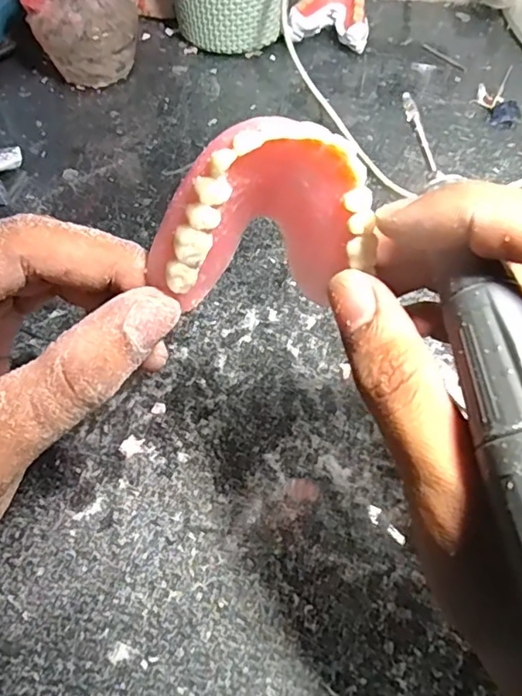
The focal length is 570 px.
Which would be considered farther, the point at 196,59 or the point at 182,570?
the point at 196,59

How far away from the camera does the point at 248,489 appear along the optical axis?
0.252 metres

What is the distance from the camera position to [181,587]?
23.2 cm

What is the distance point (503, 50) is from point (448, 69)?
5.4 cm

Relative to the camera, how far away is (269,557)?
23.7 cm

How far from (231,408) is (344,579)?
3.43 inches

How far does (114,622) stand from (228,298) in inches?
6.18

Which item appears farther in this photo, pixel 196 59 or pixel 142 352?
pixel 196 59

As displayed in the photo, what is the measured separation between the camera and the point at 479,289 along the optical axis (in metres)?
0.137

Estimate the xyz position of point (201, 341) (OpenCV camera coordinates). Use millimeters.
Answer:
(-31, -4, 291)

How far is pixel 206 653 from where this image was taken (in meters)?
0.221

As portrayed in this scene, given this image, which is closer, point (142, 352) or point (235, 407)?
point (142, 352)

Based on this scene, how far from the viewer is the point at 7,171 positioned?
35.6cm

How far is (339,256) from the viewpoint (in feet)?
0.512

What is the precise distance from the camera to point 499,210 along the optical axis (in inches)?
5.01

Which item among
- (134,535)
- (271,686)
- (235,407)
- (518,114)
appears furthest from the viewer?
(518,114)

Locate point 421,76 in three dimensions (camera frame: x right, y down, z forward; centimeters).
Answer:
(11.9, -20.1, 40.4)

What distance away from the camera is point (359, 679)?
0.707ft

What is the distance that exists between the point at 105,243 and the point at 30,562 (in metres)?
0.153

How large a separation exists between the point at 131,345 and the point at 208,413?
12.4cm

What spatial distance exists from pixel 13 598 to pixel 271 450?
118 mm

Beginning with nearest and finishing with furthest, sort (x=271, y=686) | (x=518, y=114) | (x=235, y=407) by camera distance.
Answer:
(x=271, y=686), (x=235, y=407), (x=518, y=114)

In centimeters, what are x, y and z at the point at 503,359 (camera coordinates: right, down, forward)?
(5.5, 0.2, 12.9)
